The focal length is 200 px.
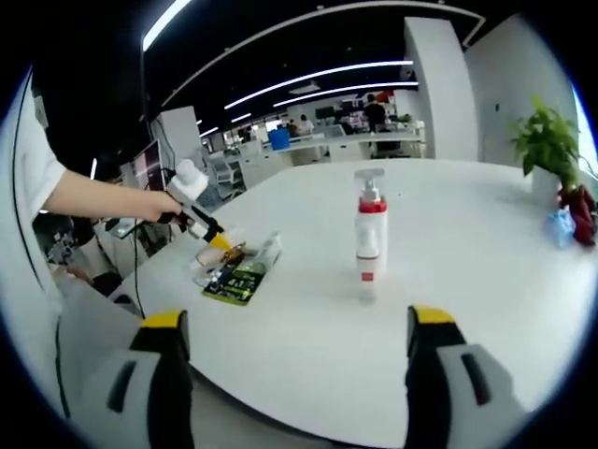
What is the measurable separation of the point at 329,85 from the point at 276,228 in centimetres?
611.2

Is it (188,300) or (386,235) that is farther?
(188,300)

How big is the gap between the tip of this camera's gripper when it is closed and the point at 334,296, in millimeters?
163

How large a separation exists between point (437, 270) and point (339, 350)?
0.664ft

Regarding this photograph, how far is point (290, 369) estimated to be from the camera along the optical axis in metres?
0.182

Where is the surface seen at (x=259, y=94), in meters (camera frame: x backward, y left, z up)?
(-4.397, 1.019, 3.502)

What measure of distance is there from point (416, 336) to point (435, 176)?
0.789 meters

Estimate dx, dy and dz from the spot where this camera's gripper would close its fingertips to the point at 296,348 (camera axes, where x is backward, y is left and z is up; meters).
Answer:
(-0.081, 0.012, -0.100)

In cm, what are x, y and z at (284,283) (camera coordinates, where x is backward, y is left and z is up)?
(-32.4, 2.1, -10.3)

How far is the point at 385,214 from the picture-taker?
22.9cm

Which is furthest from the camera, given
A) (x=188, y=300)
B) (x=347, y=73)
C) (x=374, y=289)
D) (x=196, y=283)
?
(x=347, y=73)

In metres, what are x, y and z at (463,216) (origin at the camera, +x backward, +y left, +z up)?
(-0.352, -0.411, 0.017)

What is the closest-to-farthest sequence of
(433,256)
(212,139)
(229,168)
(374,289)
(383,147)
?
1. (374,289)
2. (433,256)
3. (383,147)
4. (229,168)
5. (212,139)

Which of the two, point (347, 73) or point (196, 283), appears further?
point (347, 73)

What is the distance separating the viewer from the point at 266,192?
0.867 metres

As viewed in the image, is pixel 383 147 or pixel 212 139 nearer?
pixel 383 147

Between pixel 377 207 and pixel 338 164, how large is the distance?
92.9 centimetres

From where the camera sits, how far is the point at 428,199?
470mm

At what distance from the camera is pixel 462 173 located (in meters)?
0.603

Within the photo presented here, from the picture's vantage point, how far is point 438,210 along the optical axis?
40.7cm

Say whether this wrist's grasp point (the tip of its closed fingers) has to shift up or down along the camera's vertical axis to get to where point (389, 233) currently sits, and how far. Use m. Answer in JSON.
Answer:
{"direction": "up", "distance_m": 0.034}

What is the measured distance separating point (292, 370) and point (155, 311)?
31.3 cm

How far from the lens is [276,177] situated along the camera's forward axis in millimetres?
1106

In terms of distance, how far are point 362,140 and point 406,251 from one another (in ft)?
7.290

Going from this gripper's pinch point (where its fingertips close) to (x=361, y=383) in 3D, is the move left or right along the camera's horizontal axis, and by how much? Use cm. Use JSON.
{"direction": "right", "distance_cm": 5.7}

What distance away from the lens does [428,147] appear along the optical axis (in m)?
2.191

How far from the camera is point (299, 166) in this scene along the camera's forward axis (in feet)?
4.034
